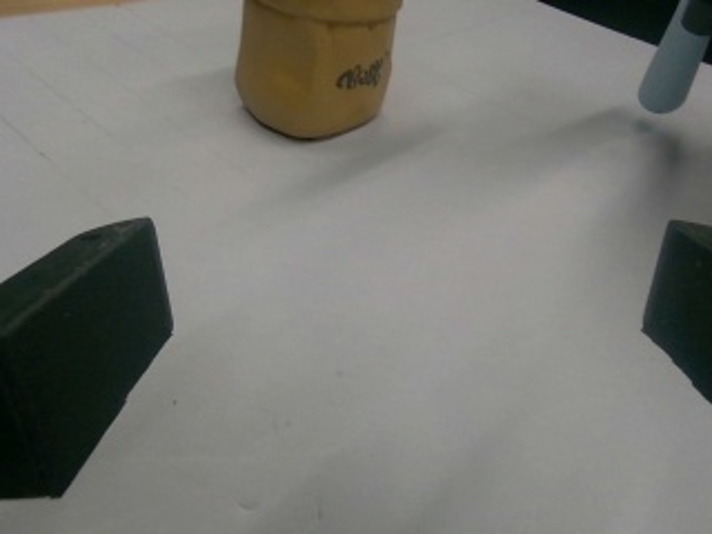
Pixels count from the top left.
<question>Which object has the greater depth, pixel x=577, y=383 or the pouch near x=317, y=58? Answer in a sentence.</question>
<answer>Of pixel x=577, y=383 and the pouch near x=317, y=58, the more distant from the viewpoint is the pouch near x=317, y=58.</answer>
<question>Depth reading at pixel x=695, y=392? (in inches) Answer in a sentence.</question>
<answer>The camera sees pixel x=695, y=392 at a depth of 6.7 in.</answer>
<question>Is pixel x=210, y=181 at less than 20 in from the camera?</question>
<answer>Yes</answer>
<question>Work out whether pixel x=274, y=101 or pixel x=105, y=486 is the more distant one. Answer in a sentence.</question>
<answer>In terms of distance to the camera, between pixel x=274, y=101 and pixel x=105, y=486 the larger belongs to pixel x=274, y=101.</answer>
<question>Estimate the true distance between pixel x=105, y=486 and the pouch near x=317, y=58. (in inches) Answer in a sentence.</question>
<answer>The real-world distance between pixel x=105, y=486 and the pouch near x=317, y=58 is approximately 7.4 in.</answer>
